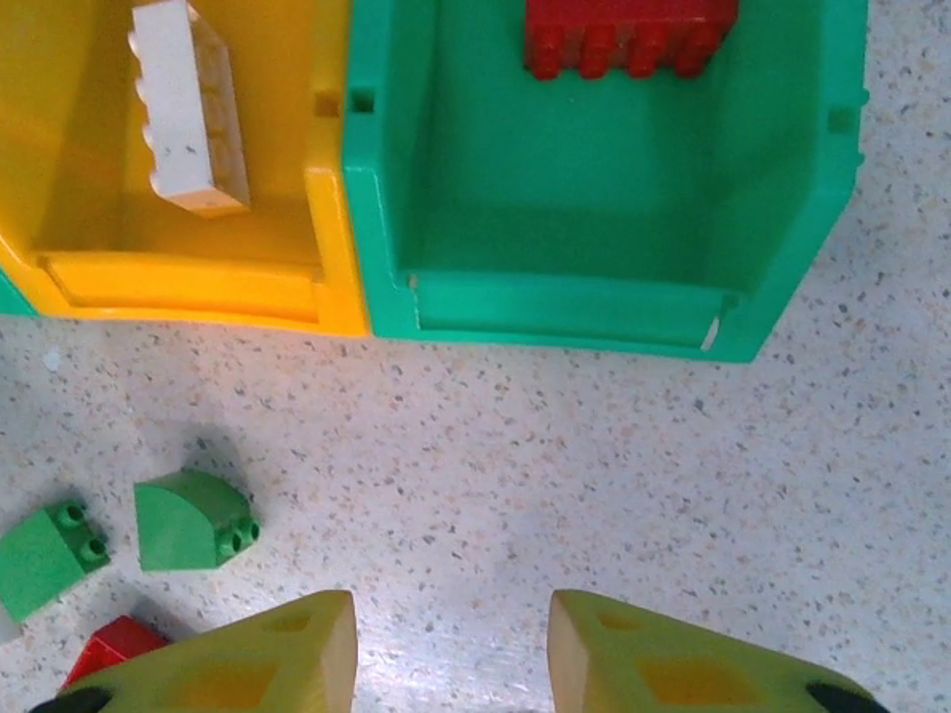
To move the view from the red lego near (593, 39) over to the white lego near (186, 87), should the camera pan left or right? left
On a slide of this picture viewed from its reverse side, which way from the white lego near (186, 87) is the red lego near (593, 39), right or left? left
